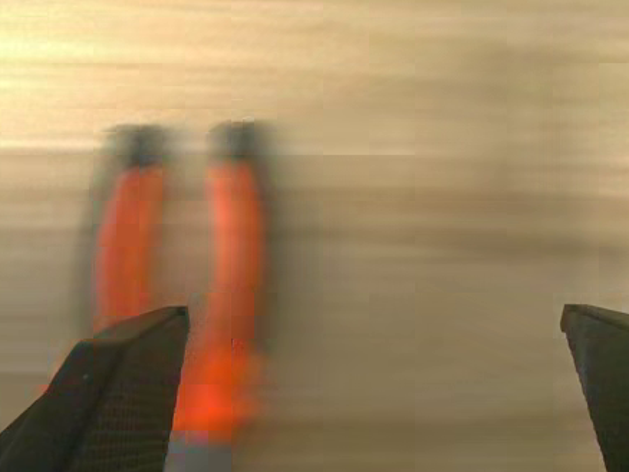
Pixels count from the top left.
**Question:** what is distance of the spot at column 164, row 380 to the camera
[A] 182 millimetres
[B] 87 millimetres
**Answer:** B

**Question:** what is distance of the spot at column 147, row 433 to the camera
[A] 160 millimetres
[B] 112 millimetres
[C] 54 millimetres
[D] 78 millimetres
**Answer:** D

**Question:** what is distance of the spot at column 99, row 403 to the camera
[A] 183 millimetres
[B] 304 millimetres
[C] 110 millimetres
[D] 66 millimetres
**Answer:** D

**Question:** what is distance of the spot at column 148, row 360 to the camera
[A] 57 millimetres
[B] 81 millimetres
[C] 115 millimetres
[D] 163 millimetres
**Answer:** B

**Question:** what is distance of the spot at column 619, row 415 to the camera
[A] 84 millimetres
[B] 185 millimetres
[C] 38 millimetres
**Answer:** A

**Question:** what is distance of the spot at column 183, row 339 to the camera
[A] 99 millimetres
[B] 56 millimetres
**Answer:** A

